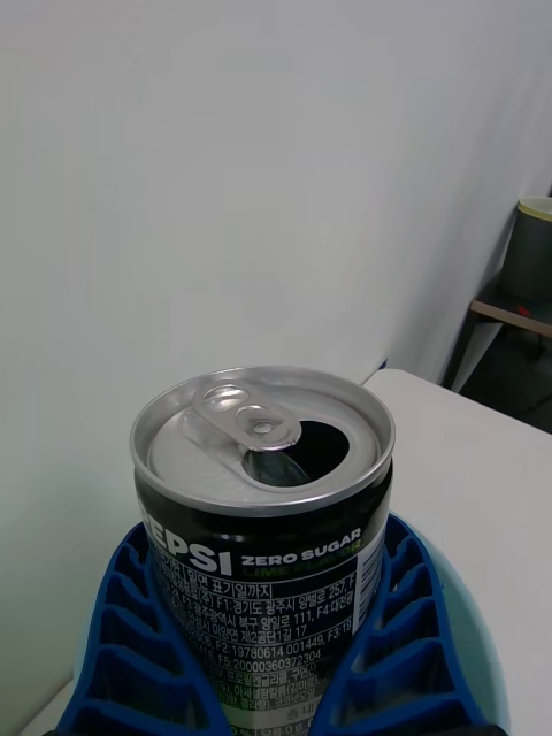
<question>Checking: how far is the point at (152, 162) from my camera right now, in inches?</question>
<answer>9.1 inches</answer>
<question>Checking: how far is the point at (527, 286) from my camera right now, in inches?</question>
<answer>49.6 inches</answer>
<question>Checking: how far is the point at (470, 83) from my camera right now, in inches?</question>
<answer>21.6 inches</answer>
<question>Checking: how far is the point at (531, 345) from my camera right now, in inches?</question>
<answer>97.4 inches</answer>
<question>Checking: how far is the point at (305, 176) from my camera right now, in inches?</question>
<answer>13.6 inches</answer>
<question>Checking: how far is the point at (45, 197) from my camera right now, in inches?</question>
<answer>7.6 inches</answer>
